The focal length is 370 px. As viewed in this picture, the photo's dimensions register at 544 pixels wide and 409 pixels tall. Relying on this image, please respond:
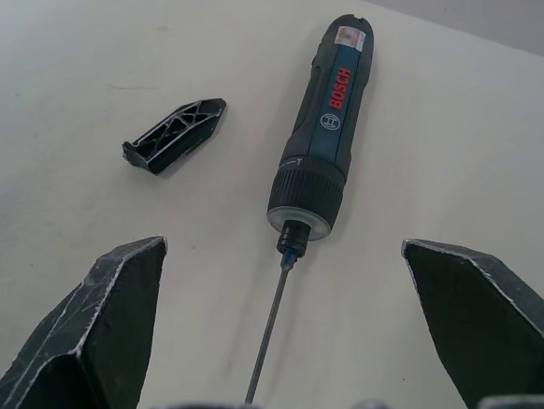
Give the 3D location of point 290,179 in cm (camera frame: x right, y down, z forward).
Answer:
(0.9, -1.3, 19.0)

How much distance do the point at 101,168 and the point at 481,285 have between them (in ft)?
0.690

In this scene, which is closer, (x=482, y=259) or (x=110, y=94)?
(x=482, y=259)

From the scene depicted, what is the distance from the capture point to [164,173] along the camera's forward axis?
0.218m

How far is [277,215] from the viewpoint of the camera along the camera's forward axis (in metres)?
0.188

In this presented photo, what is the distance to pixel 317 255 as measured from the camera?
19.6 centimetres

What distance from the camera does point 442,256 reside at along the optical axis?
3.33 inches

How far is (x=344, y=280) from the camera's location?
190mm

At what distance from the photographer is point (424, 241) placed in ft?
0.325

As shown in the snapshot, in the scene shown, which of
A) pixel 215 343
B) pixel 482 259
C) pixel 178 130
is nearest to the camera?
pixel 482 259

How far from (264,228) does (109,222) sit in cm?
8.7

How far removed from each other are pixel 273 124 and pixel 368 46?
0.084 m

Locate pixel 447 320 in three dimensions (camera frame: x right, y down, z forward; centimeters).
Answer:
(4.0, 2.6, 8.3)

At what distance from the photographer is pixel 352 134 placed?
0.211 meters

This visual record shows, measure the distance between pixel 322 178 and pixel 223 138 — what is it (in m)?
0.075

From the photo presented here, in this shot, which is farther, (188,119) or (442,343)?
(188,119)

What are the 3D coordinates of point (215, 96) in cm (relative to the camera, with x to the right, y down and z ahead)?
(-3.8, -7.2, 24.5)

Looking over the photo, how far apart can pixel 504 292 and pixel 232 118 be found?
0.648 ft

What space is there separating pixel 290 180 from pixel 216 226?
0.049 m

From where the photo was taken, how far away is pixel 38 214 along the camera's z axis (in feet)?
0.673

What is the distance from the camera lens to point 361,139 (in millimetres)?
231

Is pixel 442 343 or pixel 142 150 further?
pixel 142 150

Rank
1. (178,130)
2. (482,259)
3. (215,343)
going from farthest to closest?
(178,130), (215,343), (482,259)
